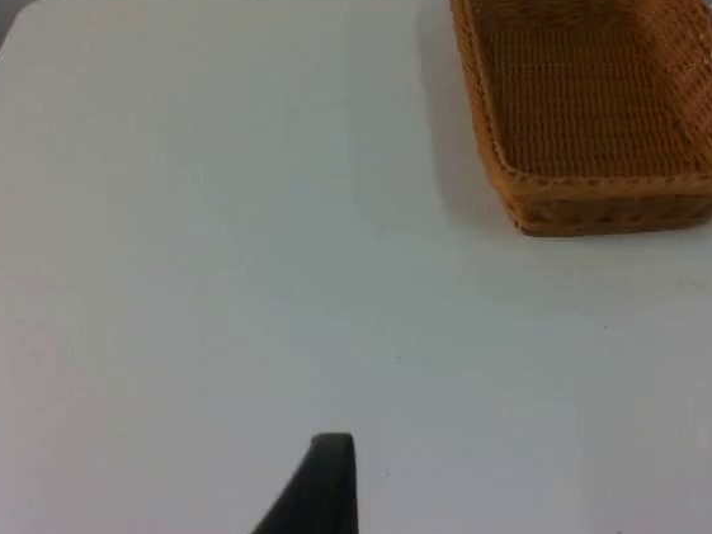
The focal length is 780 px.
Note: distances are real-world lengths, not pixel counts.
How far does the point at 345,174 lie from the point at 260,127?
8.8cm

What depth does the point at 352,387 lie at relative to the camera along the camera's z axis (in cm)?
46.5

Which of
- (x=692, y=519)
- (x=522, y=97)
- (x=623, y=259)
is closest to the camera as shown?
(x=692, y=519)

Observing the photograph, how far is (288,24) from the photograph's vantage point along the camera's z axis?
2.399 ft

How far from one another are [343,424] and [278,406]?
0.131ft

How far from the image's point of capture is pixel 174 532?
0.407m

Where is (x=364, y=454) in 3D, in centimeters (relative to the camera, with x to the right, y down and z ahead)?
(0.5, 10.5, 43.6)

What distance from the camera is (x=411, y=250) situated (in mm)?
538

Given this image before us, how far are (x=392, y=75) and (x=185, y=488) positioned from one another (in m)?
0.403

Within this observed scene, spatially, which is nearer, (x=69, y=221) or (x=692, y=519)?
(x=692, y=519)

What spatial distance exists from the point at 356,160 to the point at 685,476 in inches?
12.64

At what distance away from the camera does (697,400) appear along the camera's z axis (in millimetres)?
458

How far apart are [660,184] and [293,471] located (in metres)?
0.447

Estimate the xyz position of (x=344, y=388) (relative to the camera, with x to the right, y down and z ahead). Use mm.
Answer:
(-7, 73, 464)

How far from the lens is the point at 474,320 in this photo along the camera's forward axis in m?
0.498

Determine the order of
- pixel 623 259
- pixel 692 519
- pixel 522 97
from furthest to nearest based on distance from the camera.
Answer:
pixel 522 97, pixel 623 259, pixel 692 519

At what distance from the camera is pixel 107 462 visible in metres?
0.433

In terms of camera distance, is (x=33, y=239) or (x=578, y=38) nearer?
(x=33, y=239)

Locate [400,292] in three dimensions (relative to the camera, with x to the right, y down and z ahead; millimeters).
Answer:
(29, 17, 513)

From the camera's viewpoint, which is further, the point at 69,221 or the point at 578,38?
the point at 578,38

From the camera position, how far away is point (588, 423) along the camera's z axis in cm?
44.9

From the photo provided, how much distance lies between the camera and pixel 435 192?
579mm

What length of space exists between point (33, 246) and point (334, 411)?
24.5 centimetres
